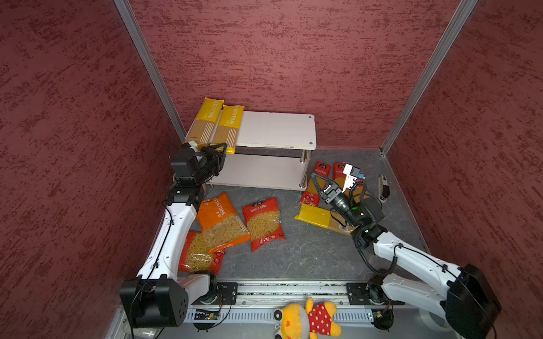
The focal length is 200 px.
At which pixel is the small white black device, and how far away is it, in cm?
(383, 189), 102.4 cm
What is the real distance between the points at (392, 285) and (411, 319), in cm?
23.9
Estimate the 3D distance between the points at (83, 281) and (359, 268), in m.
0.922
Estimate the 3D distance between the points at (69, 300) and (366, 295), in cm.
91.4
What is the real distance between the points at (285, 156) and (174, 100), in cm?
64.3
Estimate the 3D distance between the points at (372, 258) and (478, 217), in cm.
38.4
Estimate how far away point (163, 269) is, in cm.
40.7
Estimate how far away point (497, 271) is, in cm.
63.0
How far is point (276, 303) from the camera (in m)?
0.746
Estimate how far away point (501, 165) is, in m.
0.619
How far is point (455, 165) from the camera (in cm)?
77.8
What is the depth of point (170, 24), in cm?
76.8
